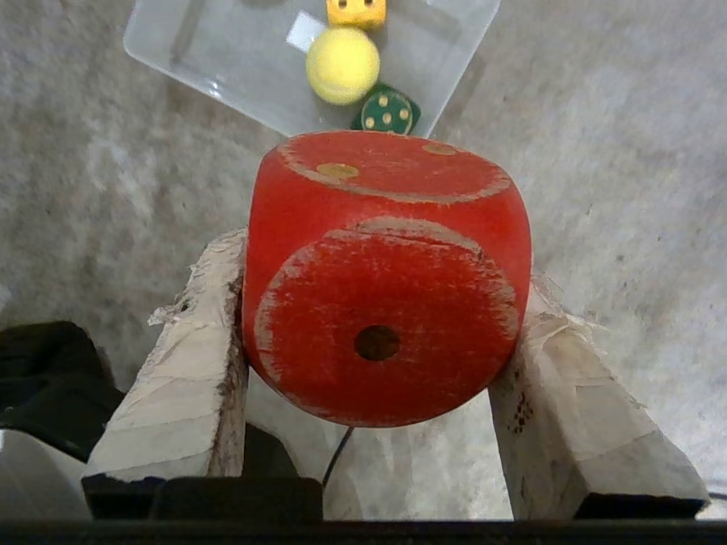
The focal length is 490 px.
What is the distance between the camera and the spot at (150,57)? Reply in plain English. Seen from the camera, the spot at (150,57) lies at a depth of 437mm.
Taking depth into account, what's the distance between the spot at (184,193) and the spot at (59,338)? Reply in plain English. The spot at (184,193) and the spot at (59,338) sit about 195mm from each other.
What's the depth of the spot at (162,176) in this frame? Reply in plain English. In this image, the depth of the spot at (162,176) is roughly 488mm.
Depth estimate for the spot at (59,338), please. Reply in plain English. From the lens, the spot at (59,338) is about 466mm away.
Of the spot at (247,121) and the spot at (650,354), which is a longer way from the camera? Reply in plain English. Between the spot at (650,354) and the spot at (247,121), the one that lies farther from the camera is the spot at (650,354).
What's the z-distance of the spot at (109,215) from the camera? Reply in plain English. Along the camera's viewing axis, the spot at (109,215) is 495mm out.
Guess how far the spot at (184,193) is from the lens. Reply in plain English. The distance between the lens and the spot at (184,193) is 493mm.
